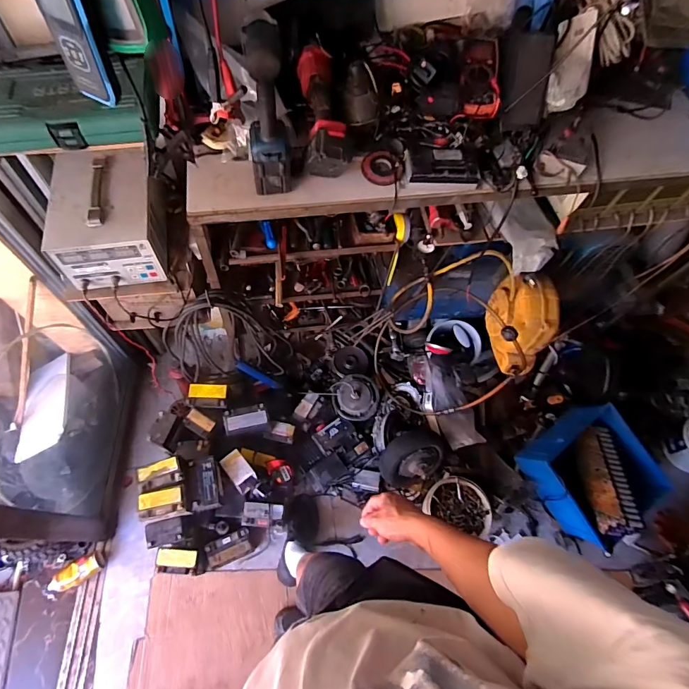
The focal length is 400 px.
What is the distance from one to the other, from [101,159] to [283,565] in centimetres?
126.7

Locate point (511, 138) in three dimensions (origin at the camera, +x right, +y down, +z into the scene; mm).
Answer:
(363, -459, 950)

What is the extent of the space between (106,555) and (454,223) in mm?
1523

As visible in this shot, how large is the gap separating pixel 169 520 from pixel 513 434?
4.177 feet

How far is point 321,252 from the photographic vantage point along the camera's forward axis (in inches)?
40.94

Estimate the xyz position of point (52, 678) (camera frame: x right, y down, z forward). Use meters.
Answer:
(-0.913, 1.039, 1.112)

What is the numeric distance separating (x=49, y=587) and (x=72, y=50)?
1515 millimetres

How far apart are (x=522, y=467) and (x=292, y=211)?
117.7 cm

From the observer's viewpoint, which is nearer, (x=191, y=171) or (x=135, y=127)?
(x=135, y=127)

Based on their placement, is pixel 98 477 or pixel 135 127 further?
pixel 98 477

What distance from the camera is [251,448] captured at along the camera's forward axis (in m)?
1.360

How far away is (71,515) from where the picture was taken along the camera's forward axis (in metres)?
1.203

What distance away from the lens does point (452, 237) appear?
1023 millimetres

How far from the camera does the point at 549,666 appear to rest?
12.14 inches

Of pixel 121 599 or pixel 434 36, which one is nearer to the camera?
pixel 434 36

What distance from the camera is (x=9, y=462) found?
1.147 m

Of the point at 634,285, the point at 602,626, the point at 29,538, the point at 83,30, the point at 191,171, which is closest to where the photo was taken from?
the point at 602,626

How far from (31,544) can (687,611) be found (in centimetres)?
187.0

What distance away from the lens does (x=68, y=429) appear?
3.977 ft

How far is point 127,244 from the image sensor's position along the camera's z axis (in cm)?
76.2

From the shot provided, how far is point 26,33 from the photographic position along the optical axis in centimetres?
71.9

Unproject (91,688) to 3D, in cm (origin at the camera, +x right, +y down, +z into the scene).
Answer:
(-78.4, 105.9, 111.3)

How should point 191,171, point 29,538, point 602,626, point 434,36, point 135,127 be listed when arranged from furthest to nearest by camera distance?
point 29,538 > point 434,36 > point 191,171 > point 135,127 > point 602,626
